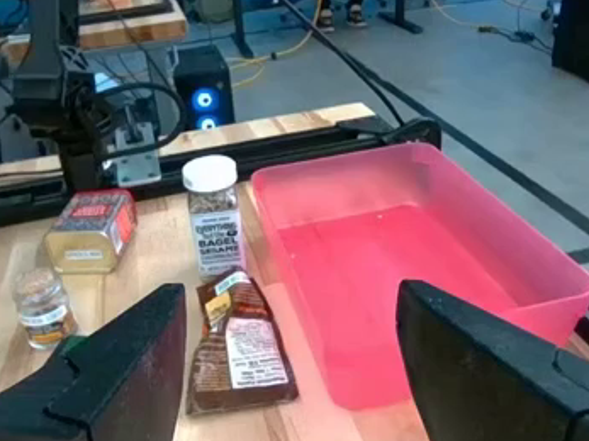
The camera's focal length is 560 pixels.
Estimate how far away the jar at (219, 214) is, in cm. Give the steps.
Actual size ≈ 4.1 cm
Edges: (191, 219), (238, 211)
Size in the image = √((238 - 191)² + (219 - 211)²) = 48 px
Depth = focal length × actual size / size in the image = 560 × 4.1 / 48 = 47.8 cm
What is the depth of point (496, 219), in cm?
48.1
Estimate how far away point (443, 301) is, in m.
0.099
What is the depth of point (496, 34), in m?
4.801
